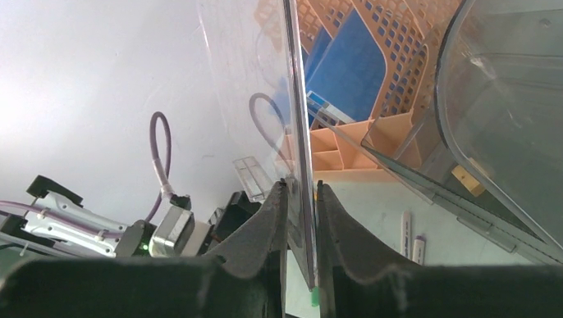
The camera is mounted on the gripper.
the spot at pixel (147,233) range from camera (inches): 16.4
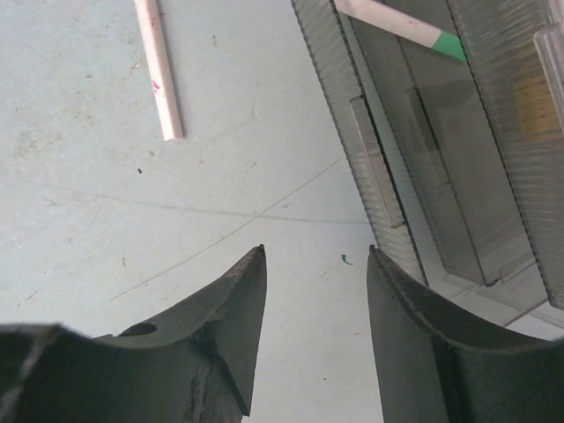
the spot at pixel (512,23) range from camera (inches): 6.2
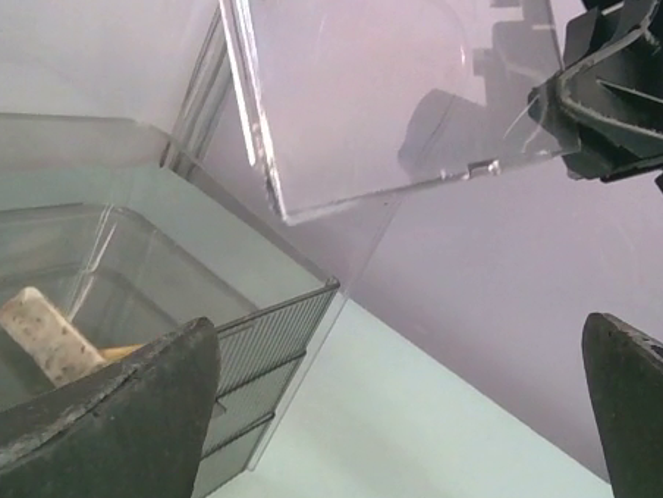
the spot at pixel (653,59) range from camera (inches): 12.2
